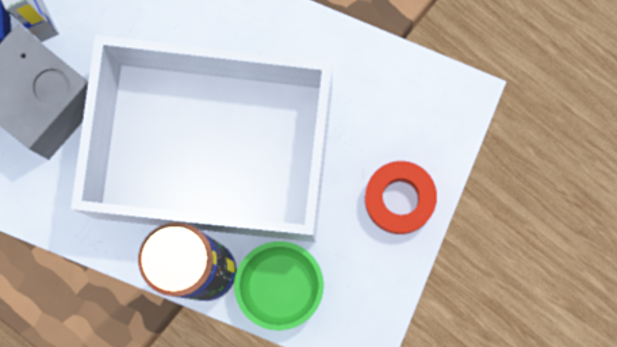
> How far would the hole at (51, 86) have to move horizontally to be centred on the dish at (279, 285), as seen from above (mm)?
248 millimetres
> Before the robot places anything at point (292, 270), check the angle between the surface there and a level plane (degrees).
0 deg
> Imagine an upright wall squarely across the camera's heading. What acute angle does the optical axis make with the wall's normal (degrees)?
79 deg
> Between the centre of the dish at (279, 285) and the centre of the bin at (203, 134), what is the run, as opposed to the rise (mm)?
134 millimetres
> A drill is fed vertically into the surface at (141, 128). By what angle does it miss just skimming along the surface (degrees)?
90 deg
